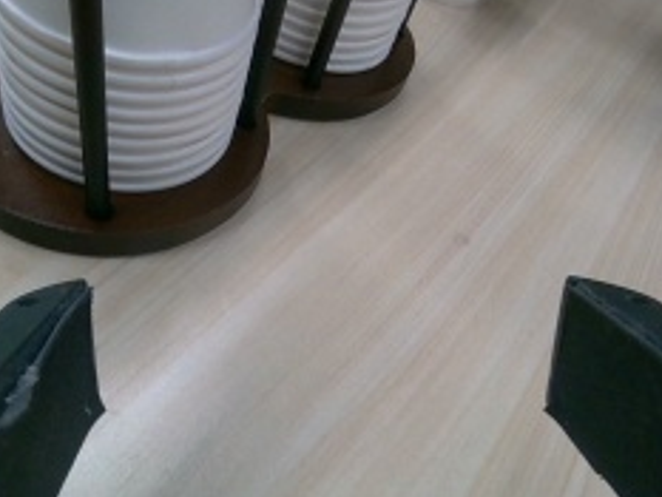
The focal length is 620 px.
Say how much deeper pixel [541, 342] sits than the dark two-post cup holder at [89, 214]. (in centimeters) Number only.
4.0
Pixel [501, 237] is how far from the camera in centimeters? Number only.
23.5
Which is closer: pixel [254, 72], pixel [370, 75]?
pixel [254, 72]
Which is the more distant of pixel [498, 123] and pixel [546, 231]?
pixel [498, 123]
